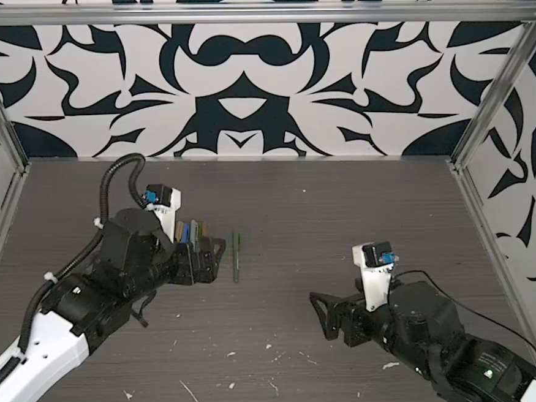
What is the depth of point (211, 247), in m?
0.669
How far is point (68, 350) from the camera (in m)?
0.483
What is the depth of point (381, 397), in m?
0.853
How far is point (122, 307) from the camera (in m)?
0.550
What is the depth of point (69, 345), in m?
0.487
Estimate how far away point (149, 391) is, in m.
0.858
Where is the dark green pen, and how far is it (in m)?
(258, 244), 1.074 m
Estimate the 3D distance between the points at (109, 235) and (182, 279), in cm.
16.0
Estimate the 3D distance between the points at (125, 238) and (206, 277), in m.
0.174
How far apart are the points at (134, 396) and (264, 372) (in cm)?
24.6
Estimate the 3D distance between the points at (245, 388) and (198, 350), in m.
0.116
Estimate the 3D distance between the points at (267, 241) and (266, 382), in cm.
33.0
